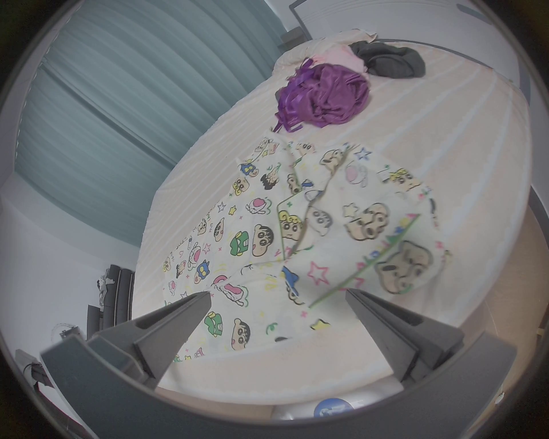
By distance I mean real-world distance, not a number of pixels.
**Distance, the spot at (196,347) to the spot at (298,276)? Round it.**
10 in.

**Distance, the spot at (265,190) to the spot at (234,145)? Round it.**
13 in.

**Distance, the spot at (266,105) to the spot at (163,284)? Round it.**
31 in.

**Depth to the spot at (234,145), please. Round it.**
20 in.

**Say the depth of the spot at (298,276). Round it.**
7 in.

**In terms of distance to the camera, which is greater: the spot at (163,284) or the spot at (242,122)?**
The spot at (242,122).

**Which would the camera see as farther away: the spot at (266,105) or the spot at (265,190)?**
The spot at (266,105).

